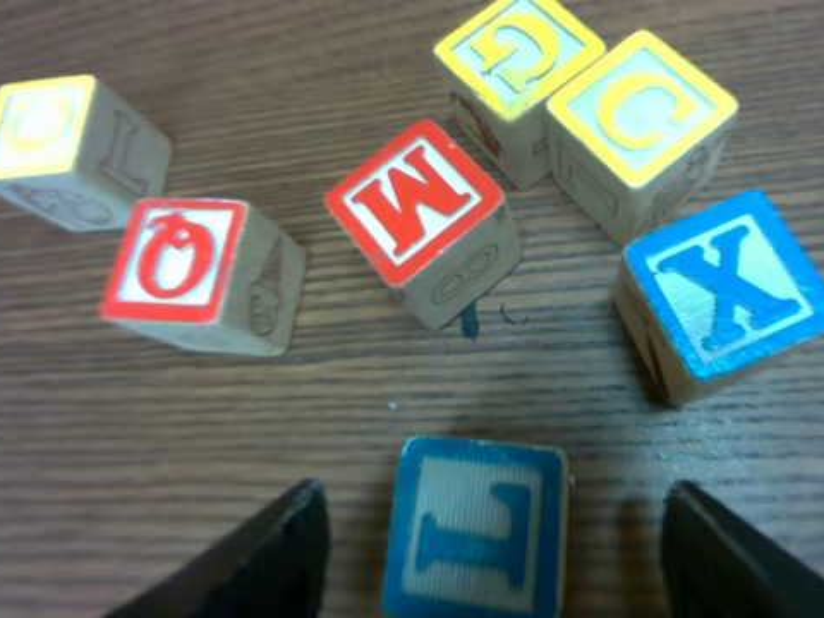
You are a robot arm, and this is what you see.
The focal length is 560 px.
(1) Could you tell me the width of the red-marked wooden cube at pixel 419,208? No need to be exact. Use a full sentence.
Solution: Measured across, the red-marked wooden cube at pixel 419,208 comes to 0.03 meters.
